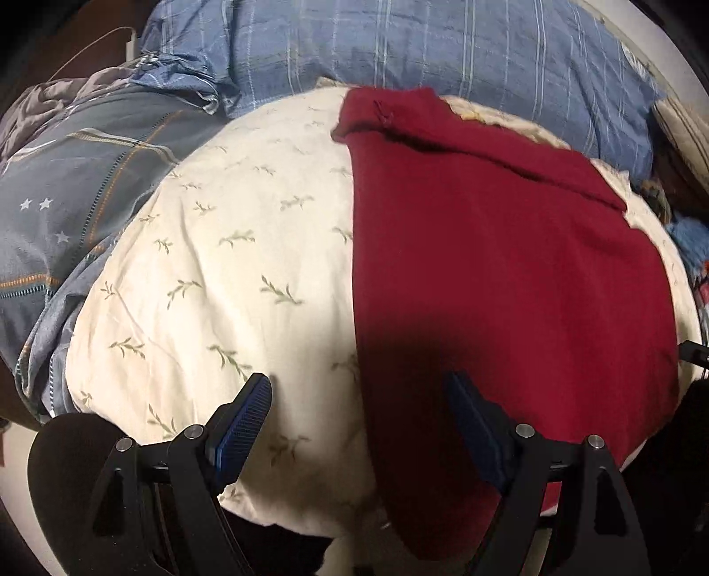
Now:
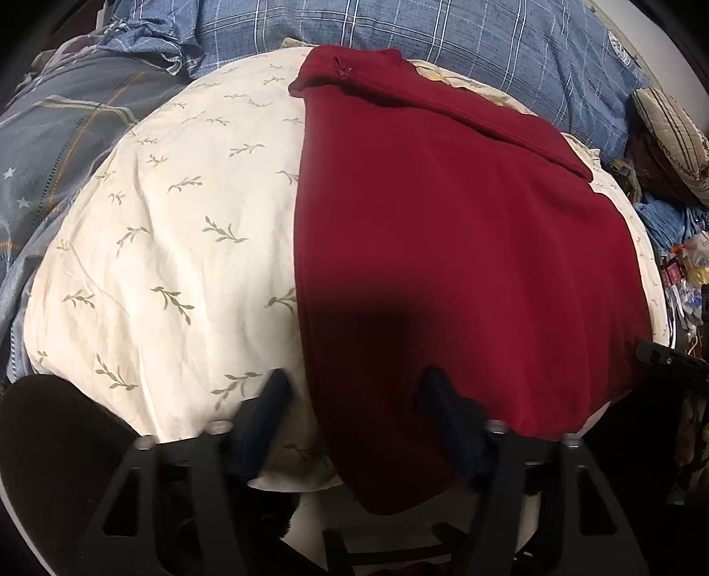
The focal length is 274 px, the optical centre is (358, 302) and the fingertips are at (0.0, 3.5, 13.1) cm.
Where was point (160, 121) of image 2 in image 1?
[203, 164]
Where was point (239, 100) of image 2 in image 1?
[283, 146]
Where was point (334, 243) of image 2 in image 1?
[393, 308]
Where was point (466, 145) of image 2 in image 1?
[507, 189]
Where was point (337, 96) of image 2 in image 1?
[381, 143]
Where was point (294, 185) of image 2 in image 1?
[349, 244]
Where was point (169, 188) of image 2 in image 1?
[220, 241]
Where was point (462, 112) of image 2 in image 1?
[501, 154]
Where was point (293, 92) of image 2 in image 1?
[336, 138]
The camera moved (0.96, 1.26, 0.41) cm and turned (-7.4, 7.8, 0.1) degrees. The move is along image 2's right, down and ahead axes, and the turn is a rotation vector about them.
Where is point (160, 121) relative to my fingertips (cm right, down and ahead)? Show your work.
Match in image 1: (203, 164)
Lens distortion: too large to triangulate
Estimated depth ≈ 14.8 cm
Right of the camera ≈ -17.0 cm
Down from the camera ≈ -15.6 cm
Offset = (right, down, depth) − fingertips = (-17.0, -15.6, 14.8) − (0.0, 3.5, 13.1) = (-17.0, -19.1, 1.7) cm
Would the fingertips close on that exact spot? no
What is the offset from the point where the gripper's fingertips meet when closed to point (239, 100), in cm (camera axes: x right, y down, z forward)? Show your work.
Match in image 1: (283, 146)
Lens distortion: too large to triangulate
Estimated depth ≈ 16.5 cm
Right of the camera ≈ -9.8 cm
Down from the camera ≈ -16.7 cm
Offset = (right, down, depth) − fingertips = (-9.8, -16.7, 16.5) − (0.0, 3.5, 13.1) = (-9.8, -20.2, 3.4) cm
Would the fingertips close on that exact spot? no
